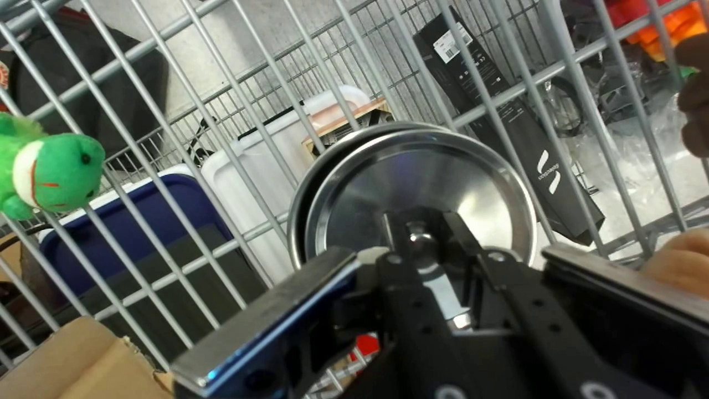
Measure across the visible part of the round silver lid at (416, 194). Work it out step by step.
Real size: about 9.1 cm
Endpoints: (317, 192), (529, 197)
Apparent size = sqrt((529 - 317)^2 + (197 - 192)^2) = 212 px
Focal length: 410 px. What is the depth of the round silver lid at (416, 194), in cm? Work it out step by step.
Distance = focal length * real size / apparent size = 410 * 9.1 / 212 = 17.6 cm
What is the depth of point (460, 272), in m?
0.15
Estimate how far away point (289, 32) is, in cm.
82.0
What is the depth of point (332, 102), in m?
0.60
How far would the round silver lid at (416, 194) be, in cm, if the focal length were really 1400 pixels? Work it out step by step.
Distance = focal length * real size / apparent size = 1400 * 9.1 / 212 = 60.1 cm
